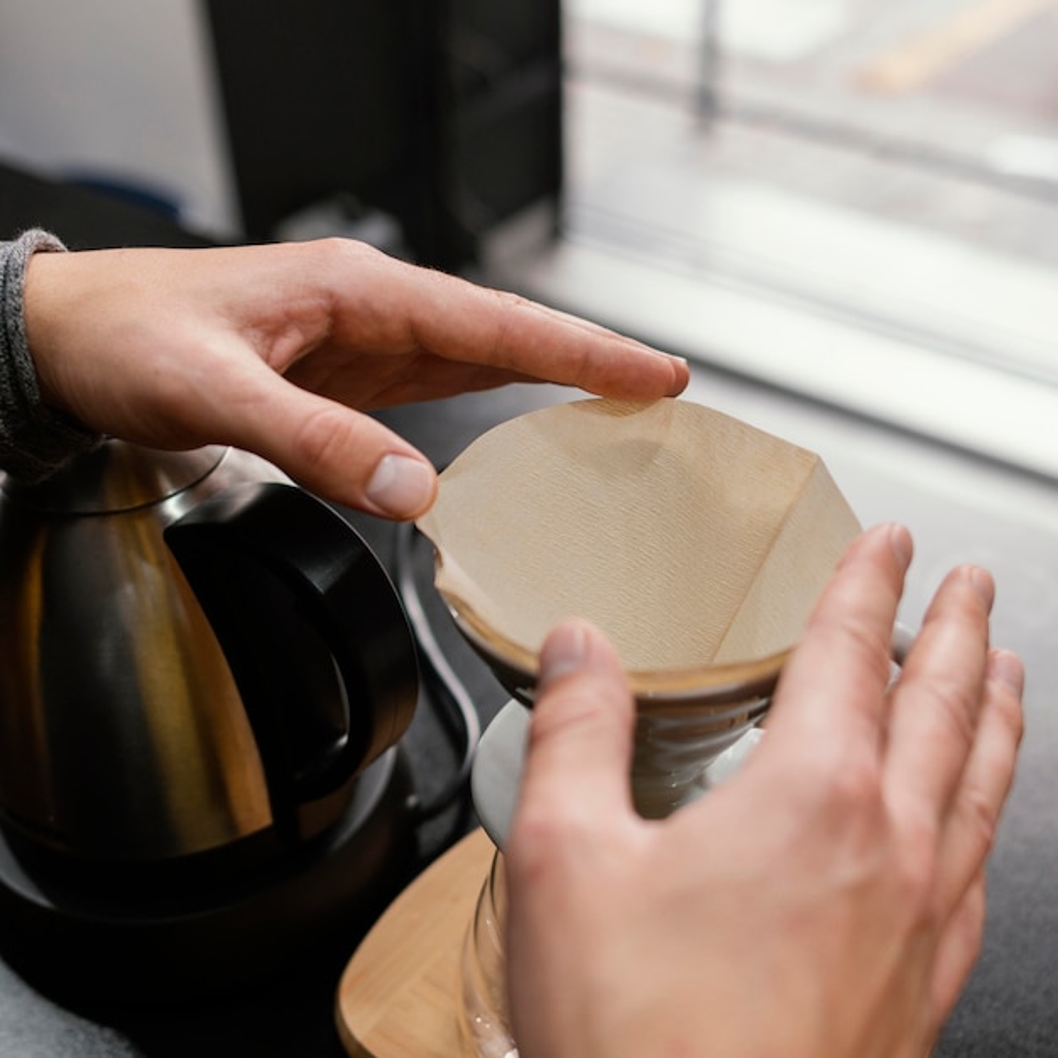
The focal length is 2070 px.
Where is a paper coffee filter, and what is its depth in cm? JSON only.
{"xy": [638, 534], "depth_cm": 57.1}
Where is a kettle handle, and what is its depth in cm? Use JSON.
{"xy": [301, 634], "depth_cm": 59.2}
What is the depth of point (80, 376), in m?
0.60
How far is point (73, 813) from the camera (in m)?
0.60
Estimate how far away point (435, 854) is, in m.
0.66
